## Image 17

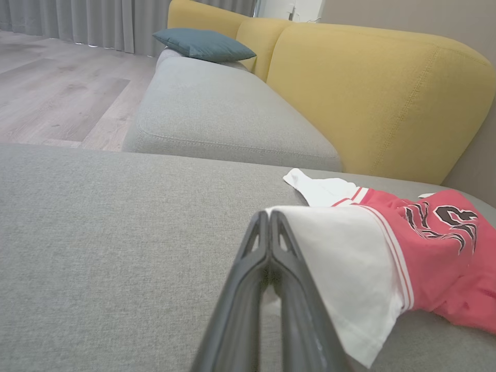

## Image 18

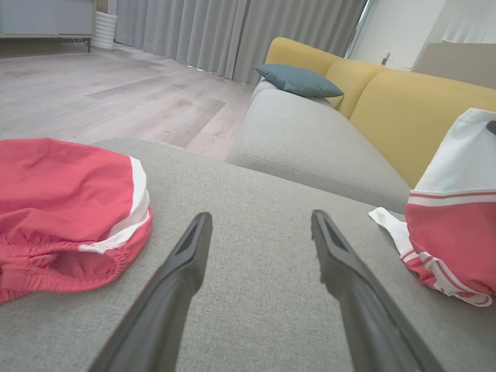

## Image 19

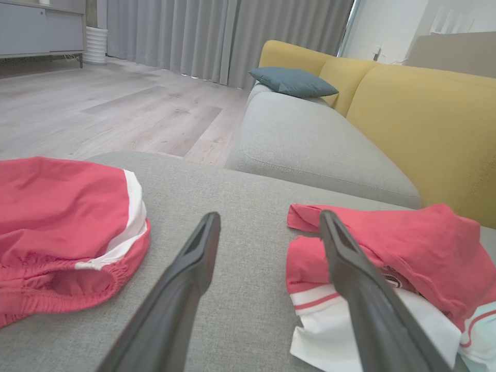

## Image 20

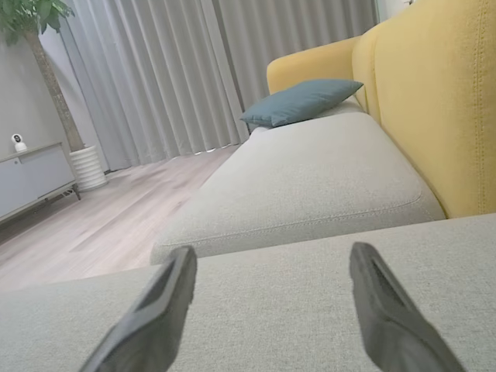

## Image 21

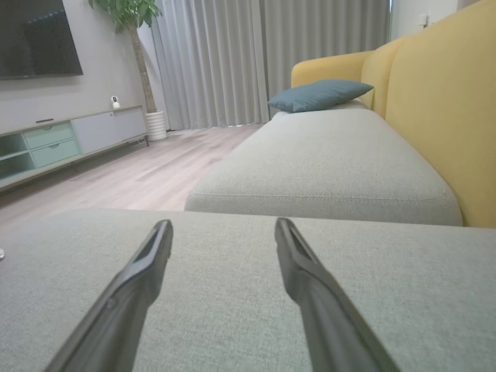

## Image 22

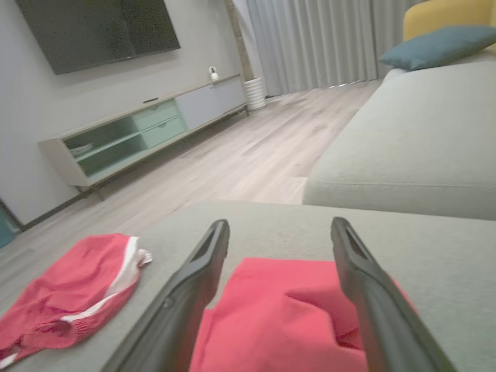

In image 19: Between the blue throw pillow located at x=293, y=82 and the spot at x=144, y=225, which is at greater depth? blue throw pillow located at x=293, y=82
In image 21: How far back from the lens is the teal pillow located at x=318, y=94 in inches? 60.7
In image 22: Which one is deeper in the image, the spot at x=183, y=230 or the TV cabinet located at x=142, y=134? TV cabinet located at x=142, y=134
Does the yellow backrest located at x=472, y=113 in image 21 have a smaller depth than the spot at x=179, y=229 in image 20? yes
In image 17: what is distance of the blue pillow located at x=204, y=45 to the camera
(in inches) 58.7
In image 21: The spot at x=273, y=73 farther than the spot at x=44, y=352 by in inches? 131.5
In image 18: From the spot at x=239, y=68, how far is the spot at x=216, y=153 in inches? 103.7
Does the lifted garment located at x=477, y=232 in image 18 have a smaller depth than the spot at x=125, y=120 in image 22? yes
